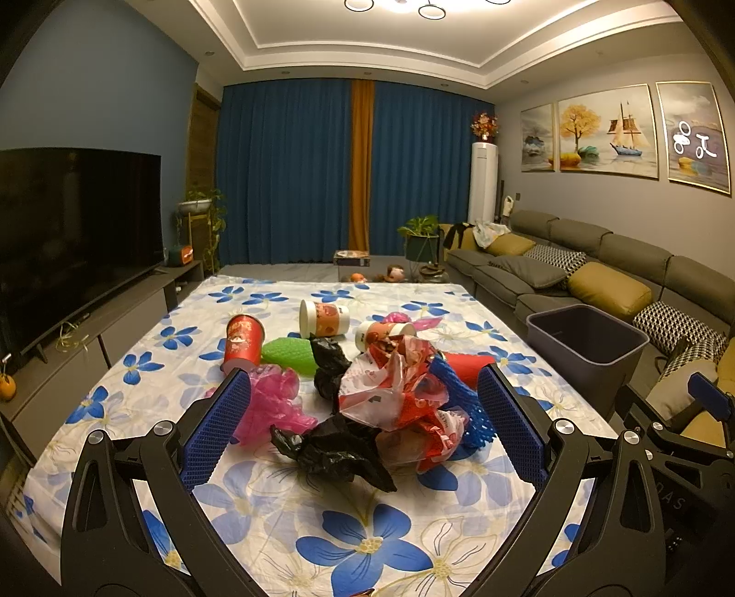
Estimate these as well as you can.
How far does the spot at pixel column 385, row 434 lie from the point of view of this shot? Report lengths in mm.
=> Around 245 mm.
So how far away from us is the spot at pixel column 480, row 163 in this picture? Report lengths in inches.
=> I'd estimate 120.5 in.
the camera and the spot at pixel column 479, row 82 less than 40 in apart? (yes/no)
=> no
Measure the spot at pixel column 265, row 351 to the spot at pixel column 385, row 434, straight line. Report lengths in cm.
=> Straight line: 25.4 cm.
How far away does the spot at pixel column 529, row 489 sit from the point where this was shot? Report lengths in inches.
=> 7.9 in, roughly.
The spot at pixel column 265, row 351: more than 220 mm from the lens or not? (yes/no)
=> yes
